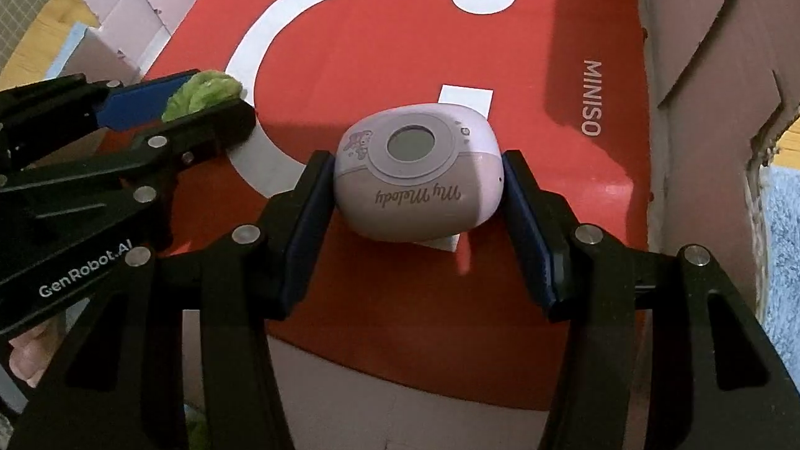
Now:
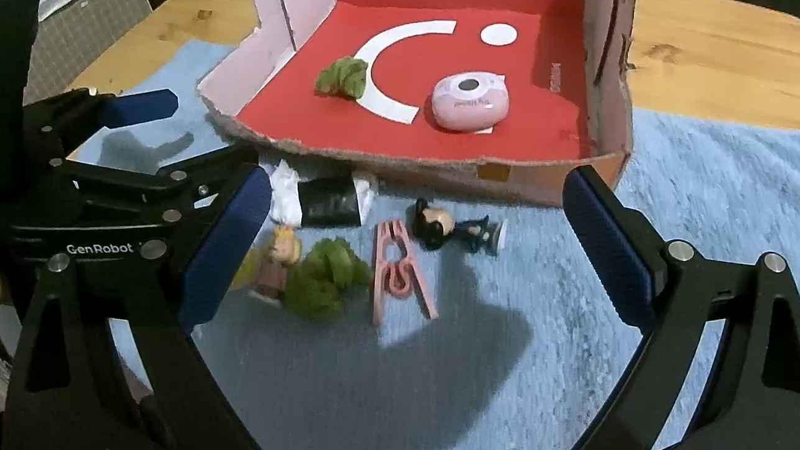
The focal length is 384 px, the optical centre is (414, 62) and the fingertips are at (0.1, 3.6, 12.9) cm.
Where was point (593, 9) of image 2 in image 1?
out of view
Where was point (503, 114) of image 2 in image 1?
[484, 212]
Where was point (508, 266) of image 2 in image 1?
out of view
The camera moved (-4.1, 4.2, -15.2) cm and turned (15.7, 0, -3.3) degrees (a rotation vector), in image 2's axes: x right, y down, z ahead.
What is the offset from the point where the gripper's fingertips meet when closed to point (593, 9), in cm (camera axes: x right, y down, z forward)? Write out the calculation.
Match in image 1: out of view, so can't triangulate
Depth by eye ≈ 31.9 cm
Right of the camera ≈ 16.2 cm
Down from the camera ≈ -4.8 cm
From the fingertips = (right, down, depth) - fingertips = (16.2, -4.8, 31.9) - (0.1, 3.6, 12.9) = (16.1, -8.4, 19.0) cm
Between the fingers? no
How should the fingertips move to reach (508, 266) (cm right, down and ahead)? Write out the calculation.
Match in image 1: out of view, so can't triangulate
Depth by eye ≈ 17.6 cm
Right of the camera ≈ 4.9 cm
Down from the camera ≈ 10.7 cm
From the fingertips = (right, down, depth) - fingertips = (4.9, 10.7, 17.6) - (0.1, 3.6, 12.9) = (4.8, 7.1, 4.7) cm
Between the fingers? no
